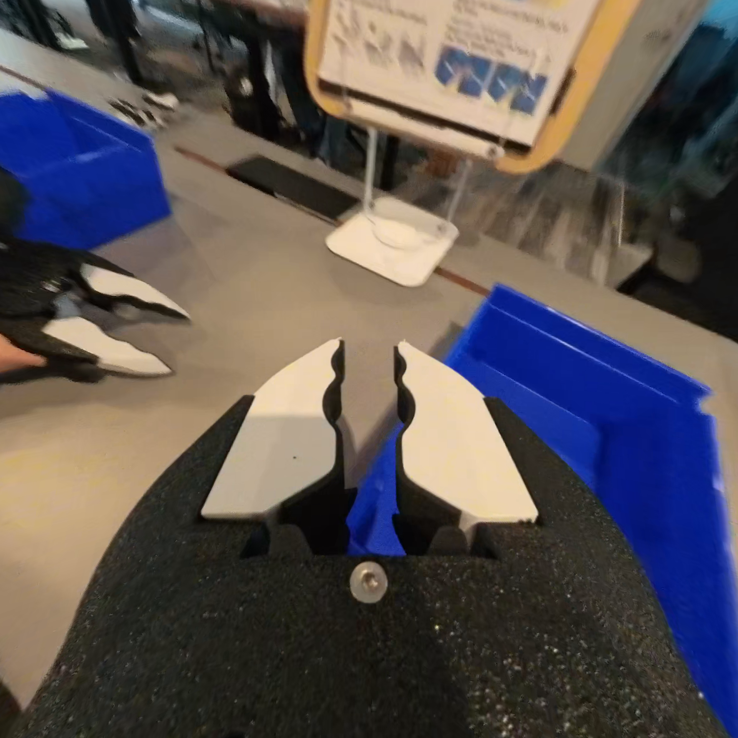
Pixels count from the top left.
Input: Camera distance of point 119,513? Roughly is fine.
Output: 0.25 m
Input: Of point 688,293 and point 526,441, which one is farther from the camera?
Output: point 688,293
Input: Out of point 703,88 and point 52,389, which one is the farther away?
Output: point 703,88
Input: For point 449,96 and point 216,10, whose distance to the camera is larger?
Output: point 216,10
